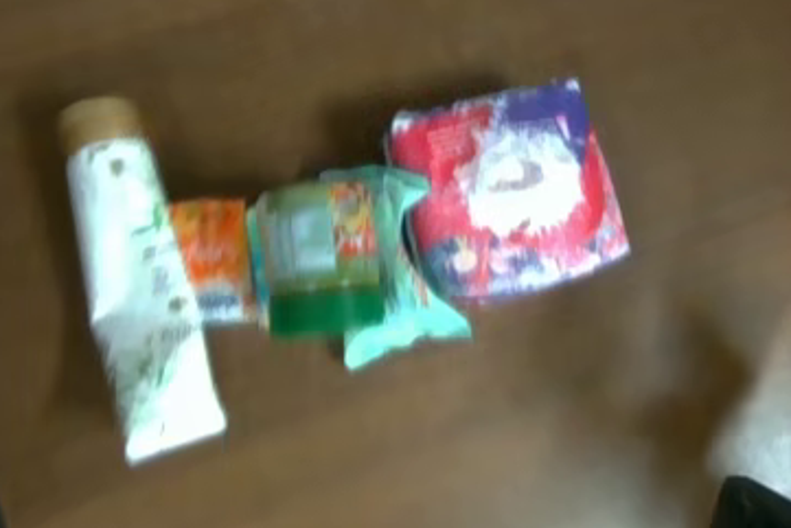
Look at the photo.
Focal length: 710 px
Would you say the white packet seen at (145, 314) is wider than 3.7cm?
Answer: Yes
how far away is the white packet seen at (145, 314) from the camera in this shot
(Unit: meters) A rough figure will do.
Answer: 0.42m from the camera.
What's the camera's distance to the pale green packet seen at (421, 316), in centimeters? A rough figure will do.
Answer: Its depth is about 44cm.
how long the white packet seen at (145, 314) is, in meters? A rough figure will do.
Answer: Probably 0.21m.
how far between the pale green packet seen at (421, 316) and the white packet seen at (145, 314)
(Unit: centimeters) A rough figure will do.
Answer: I'd say 16cm.
